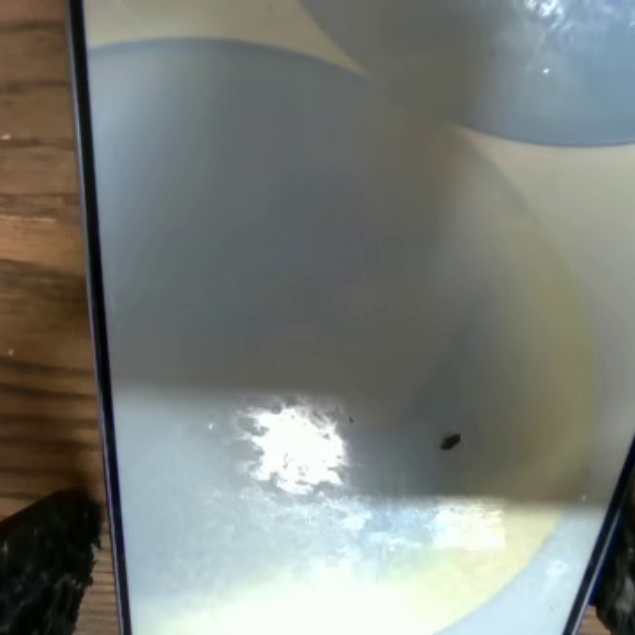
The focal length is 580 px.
Prompt: What's the move from fingertips to the phone at <411, 184>, per gripper axis? (Unit: millimetres) Roughly is fine. Answer in JSON. Positive means right and up and forward.
Response: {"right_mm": 9, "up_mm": 56, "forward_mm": 0}

